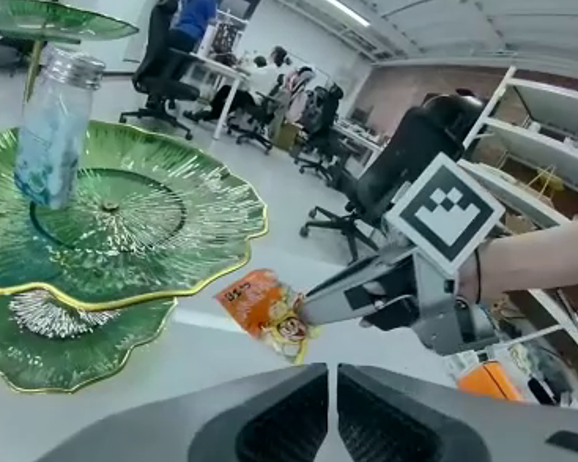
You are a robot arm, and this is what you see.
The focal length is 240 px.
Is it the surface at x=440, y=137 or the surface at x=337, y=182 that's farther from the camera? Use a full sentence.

In terms of distance to the camera, between the surface at x=440, y=137 and the surface at x=337, y=182 the larger belongs to the surface at x=337, y=182.

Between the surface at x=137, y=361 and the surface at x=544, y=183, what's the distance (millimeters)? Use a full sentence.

The direct distance between the surface at x=137, y=361 and the surface at x=544, y=183 works out to 2077 mm.

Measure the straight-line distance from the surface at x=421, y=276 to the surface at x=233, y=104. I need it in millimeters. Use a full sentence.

Going straight from the surface at x=421, y=276 to the surface at x=233, y=104 covers 3127 mm.

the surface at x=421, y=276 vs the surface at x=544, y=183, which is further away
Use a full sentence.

From the camera's viewpoint, the farther of the surface at x=421, y=276 and the surface at x=544, y=183 is the surface at x=544, y=183.

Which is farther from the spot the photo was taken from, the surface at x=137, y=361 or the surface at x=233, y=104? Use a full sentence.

When the surface at x=137, y=361 and the surface at x=233, y=104 are compared by camera distance, the farther is the surface at x=233, y=104.

